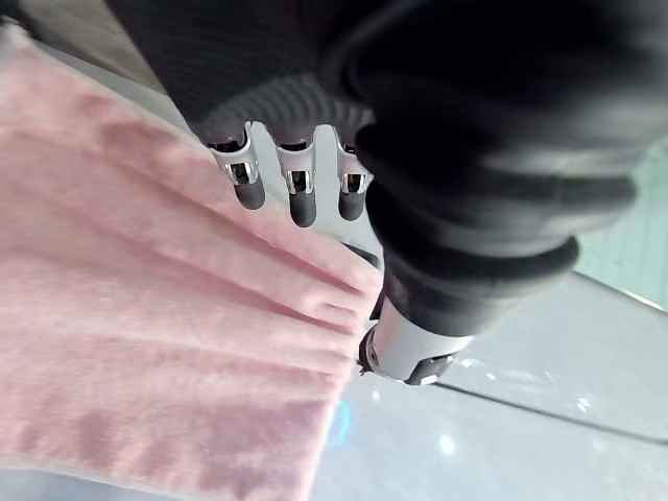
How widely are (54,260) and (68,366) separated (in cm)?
8.4

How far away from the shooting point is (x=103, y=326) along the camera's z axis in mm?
247

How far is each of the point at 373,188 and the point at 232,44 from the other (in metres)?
0.042

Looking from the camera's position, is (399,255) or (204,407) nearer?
(399,255)

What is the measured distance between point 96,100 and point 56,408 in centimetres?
24.8

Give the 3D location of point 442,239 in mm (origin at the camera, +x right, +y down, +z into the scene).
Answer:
(21, -4, 67)

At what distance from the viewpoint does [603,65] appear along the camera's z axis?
40 millimetres

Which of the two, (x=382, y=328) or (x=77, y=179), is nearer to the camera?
(x=382, y=328)

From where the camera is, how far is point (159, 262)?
0.264 meters

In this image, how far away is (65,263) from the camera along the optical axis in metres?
0.237

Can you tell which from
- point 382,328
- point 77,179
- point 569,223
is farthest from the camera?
point 77,179

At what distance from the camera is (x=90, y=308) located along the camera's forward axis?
24.1cm

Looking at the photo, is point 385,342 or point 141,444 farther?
point 141,444

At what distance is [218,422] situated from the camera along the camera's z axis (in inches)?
10.75

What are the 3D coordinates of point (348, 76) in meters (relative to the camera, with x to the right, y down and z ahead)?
(0.001, -0.033, 0.058)

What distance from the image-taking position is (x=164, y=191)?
0.907ft

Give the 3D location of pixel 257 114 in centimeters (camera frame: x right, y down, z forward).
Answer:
(-2.3, -3.9, 8.4)

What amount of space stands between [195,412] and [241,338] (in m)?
0.070

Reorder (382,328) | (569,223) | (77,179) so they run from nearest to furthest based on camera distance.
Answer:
(569,223)
(382,328)
(77,179)

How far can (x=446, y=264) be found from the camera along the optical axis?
0.070 meters

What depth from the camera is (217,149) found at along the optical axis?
0.131 m

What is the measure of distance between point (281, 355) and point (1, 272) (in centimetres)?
21.2

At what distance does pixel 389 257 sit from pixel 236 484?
0.293 m
